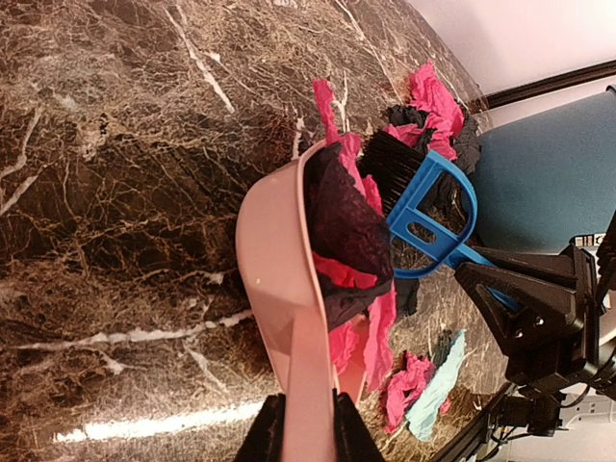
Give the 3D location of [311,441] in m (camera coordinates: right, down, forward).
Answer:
(0.003, 0.049, 0.067)

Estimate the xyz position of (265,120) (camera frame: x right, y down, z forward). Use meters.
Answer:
(-0.023, -0.074, 0.210)

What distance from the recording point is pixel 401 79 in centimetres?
36.7

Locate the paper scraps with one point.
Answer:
[351,232]

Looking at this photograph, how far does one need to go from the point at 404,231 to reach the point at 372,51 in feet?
0.790

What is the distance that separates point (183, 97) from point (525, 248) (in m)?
0.464

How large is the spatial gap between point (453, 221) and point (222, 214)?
335mm

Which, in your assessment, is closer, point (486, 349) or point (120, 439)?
point (120, 439)

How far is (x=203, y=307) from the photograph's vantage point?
0.165 metres

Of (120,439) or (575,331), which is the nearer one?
(120,439)

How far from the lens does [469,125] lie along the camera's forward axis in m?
0.376

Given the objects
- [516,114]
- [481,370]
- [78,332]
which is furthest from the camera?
[516,114]

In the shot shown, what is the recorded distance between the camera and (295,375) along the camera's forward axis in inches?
3.65

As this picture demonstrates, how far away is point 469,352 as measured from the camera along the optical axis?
0.407 m

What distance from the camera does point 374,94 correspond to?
313mm

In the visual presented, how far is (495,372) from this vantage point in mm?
502

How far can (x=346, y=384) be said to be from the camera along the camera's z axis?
183mm

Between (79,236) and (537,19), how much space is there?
0.828 m

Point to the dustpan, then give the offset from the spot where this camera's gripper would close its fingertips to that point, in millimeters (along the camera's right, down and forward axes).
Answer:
[274,279], offset (-12, -35, 35)

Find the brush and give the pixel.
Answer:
[427, 217]
